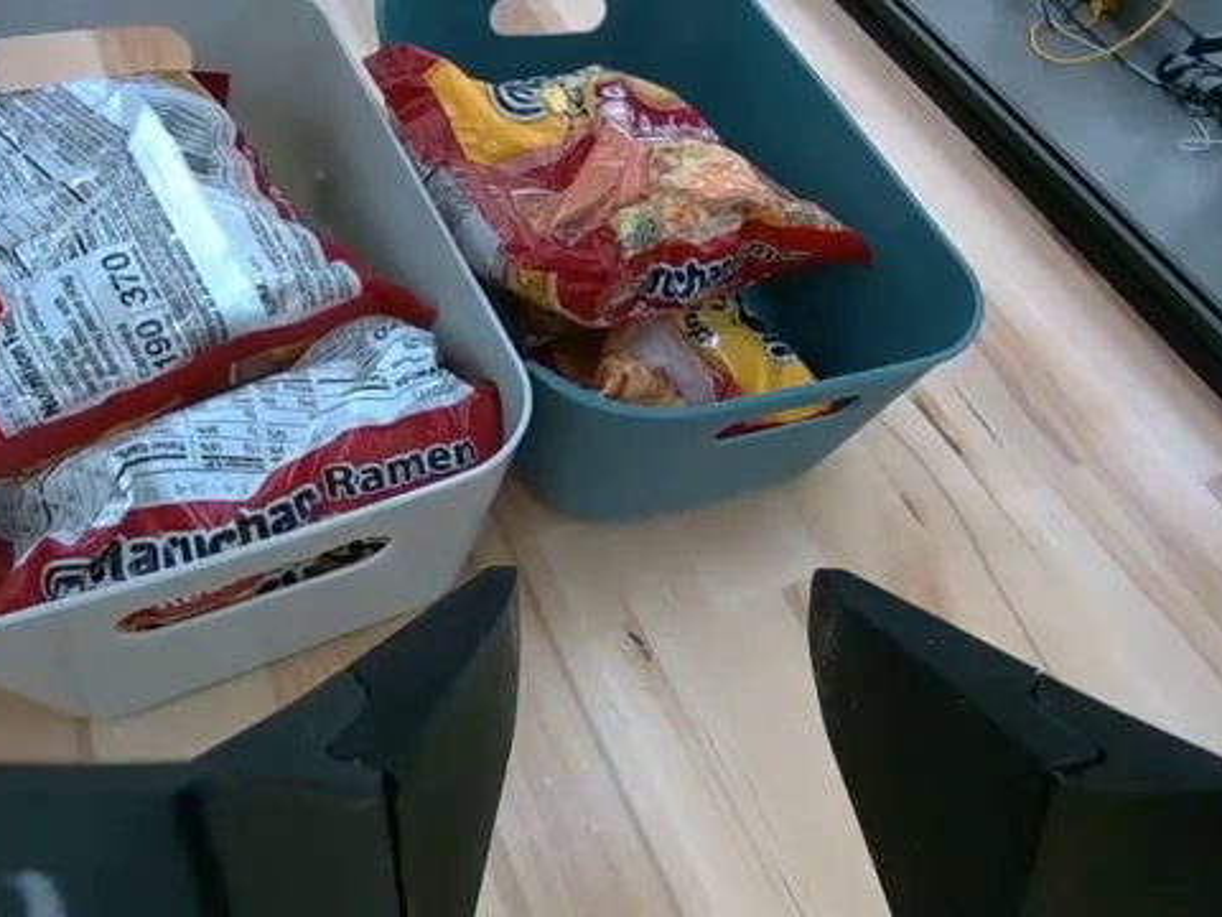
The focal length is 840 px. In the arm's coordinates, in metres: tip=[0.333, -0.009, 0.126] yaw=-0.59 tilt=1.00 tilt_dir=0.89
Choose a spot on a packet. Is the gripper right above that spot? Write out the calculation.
Packet: at (123, 255)
Where the gripper would land: (554, 847)
Error right in the picture: about -0.117 m
Error up in the picture: about 0.108 m
Picture right, in the arm's axes = (cos(yaw), sin(yaw)) = (cos(-0.59), sin(-0.59)) = (0.831, -0.556)
Picture up, in the arm's axes = (-sin(yaw), cos(yaw)) = (0.556, 0.831)
Move = error right * picture right + error up * picture up = -0.117 * (0.831, -0.556) + 0.108 * (0.556, 0.831) = (-0.037, 0.155) m
Goal = tip + move = (0.333, -0.009) + (-0.037, 0.155) = (0.296, 0.146) m
Length of the move = sqrt((-0.037)^2 + 0.155^2) = 0.159 m
Lined up (within 0.02 m)? 0.159 >= 0.02, so no
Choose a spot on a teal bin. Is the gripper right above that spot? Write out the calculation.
Teal bin: at (619, 459)
Where the gripper would land: (554, 847)
Error right in the picture: about 0.008 m
Error up in the picture: about 0.086 m
Picture right, in the arm's axes = (cos(yaw), sin(yaw)) = (cos(-0.59), sin(-0.59)) = (0.831, -0.556)
Picture up, in the arm's axes = (-sin(yaw), cos(yaw)) = (0.556, 0.831)
Move = error right * picture right + error up * picture up = 0.008 * (0.831, -0.556) + 0.086 * (0.556, 0.831) = (0.054, 0.067) m
Goal = tip + move = (0.333, -0.009) + (0.054, 0.067) = (0.387, 0.058) m
Length of the move = sqrt(0.054^2 + 0.067^2) = 0.086 m
Lined up (within 0.02 m)? 0.086 >= 0.02, so no
